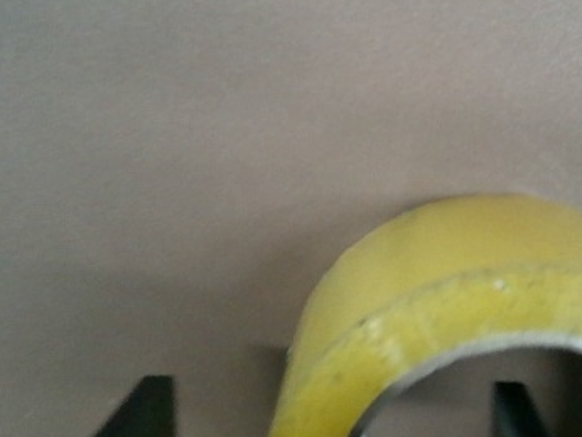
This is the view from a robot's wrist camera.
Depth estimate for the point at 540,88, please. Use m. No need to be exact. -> Its depth is about 0.15 meters.
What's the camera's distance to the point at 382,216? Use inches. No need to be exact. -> Approximately 6 inches.
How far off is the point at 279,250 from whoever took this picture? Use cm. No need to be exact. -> Roughly 17 centimeters.
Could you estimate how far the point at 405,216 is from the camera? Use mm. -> Estimated at 159 millimeters.
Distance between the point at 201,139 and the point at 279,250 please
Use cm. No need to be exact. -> Approximately 3 centimeters.
